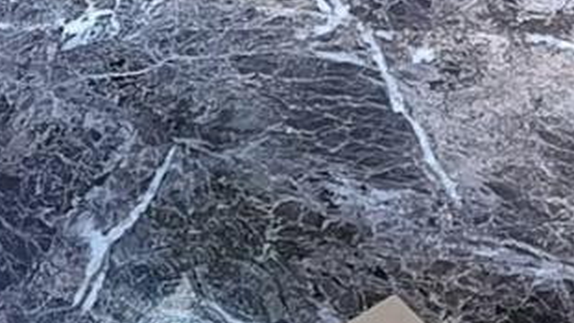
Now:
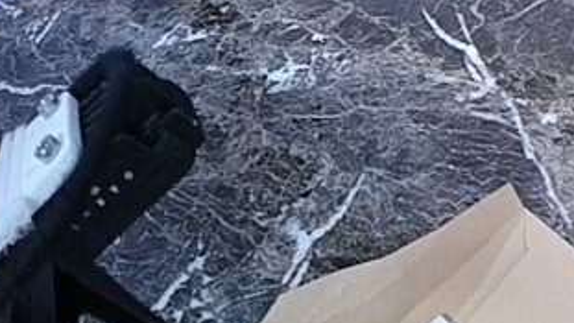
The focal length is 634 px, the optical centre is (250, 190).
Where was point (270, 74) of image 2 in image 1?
[67, 26]
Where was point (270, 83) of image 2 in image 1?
[66, 38]
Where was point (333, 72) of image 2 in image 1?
[140, 16]
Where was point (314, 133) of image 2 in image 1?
[114, 97]
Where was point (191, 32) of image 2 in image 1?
out of view
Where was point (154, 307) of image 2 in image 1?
out of view
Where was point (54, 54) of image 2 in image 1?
out of view
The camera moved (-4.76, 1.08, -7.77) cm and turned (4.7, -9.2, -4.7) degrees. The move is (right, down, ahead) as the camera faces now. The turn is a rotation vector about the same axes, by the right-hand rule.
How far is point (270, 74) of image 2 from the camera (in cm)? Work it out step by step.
Same point in image 1: (67, 26)
Lens distortion: too large to triangulate
Depth ≈ 38.7 cm
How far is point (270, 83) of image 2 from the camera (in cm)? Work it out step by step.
Same point in image 1: (66, 38)
Lens distortion: too large to triangulate
Depth ≈ 38.2 cm
